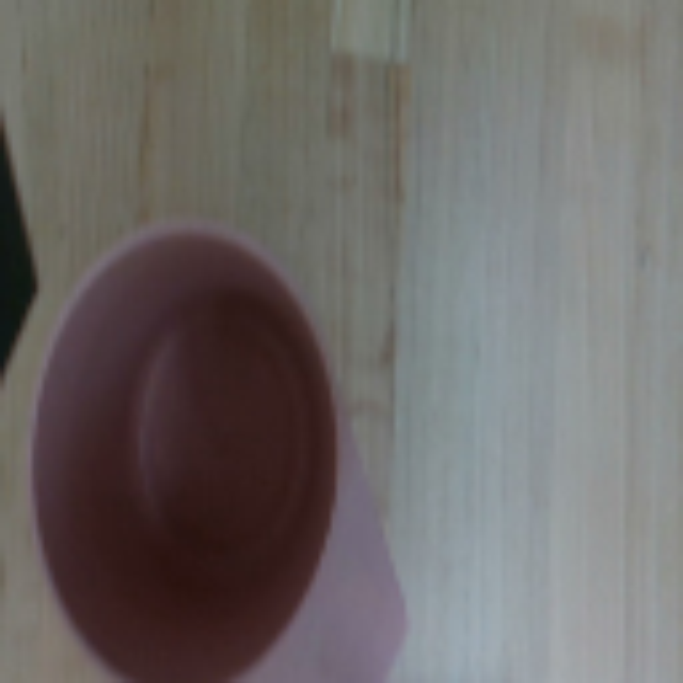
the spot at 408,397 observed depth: 25.9cm.
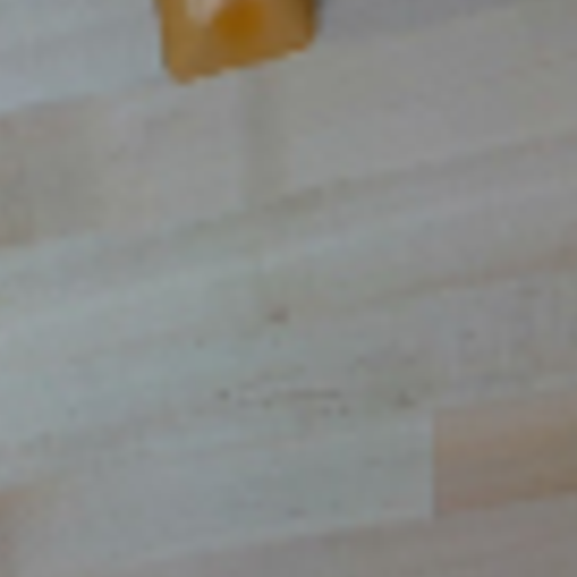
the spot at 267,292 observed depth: 29.2cm.
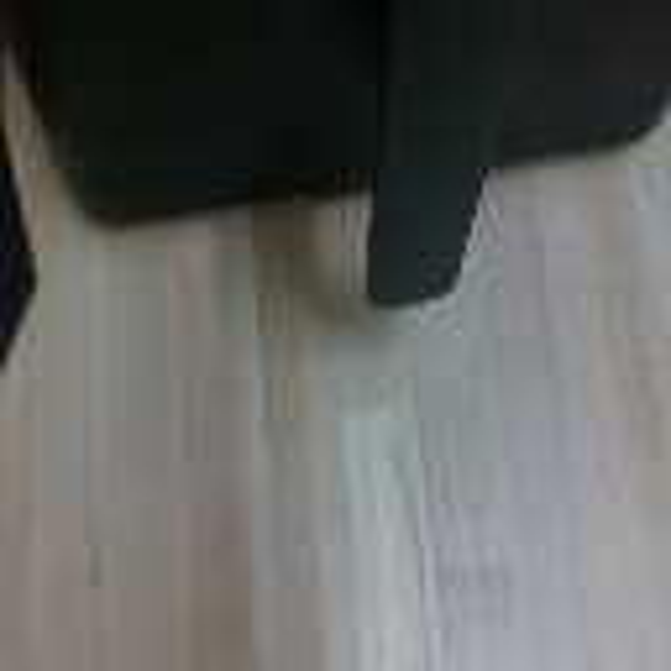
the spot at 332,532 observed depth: 26.0cm.
